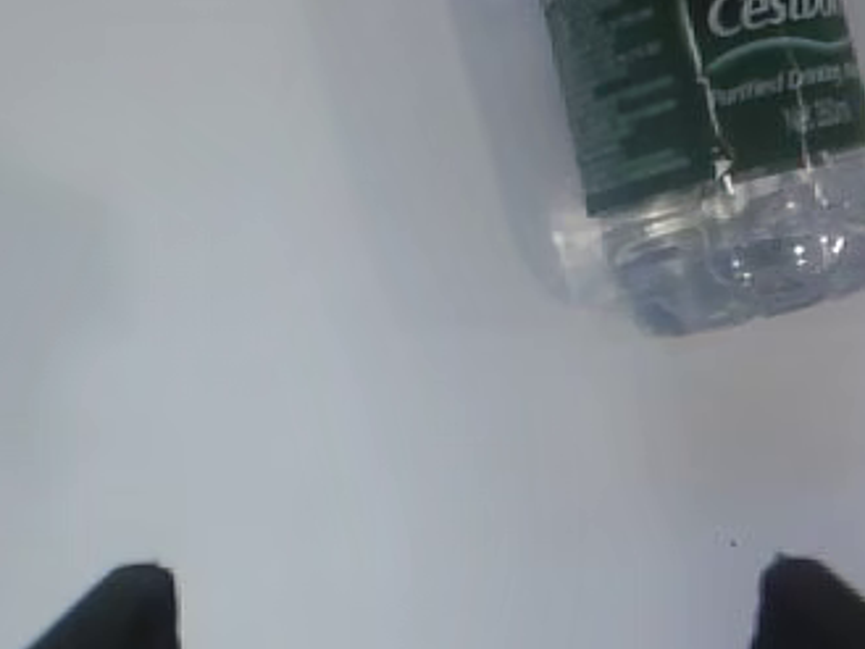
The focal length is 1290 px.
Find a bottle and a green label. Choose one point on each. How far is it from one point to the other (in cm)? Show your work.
Bottle: at (740, 198), depth ≈ 24.9 cm
Green label: at (698, 22), depth ≈ 24.7 cm
Difference across the image ≈ 3.5 cm
Depth difference = 24.9 - 24.7 = 0.2 cm
Total distance = sqrt(difference across the image^2 + depth difference^2) = sqrt(3.5^2 + 0.2^2) = 3.5 cm
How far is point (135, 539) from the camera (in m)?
0.309
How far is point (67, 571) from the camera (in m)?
0.309
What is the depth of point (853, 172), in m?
0.252
